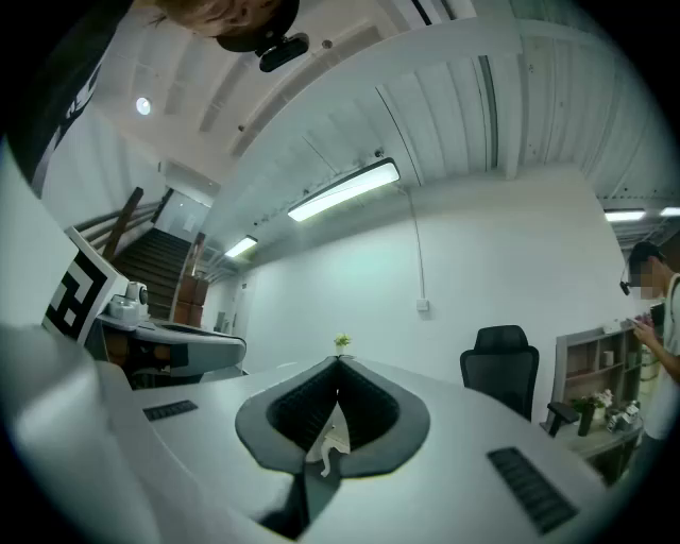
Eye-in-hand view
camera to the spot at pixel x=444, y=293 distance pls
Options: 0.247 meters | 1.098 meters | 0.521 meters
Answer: 1.098 meters
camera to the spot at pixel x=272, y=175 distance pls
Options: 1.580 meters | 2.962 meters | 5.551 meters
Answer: 1.580 meters
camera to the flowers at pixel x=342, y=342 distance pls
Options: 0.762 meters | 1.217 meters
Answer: 1.217 meters
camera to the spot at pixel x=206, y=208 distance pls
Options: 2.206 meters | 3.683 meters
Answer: 2.206 meters
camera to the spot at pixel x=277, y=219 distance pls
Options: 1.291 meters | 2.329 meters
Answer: 2.329 meters
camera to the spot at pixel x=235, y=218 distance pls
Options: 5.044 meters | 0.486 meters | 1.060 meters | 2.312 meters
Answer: 2.312 meters
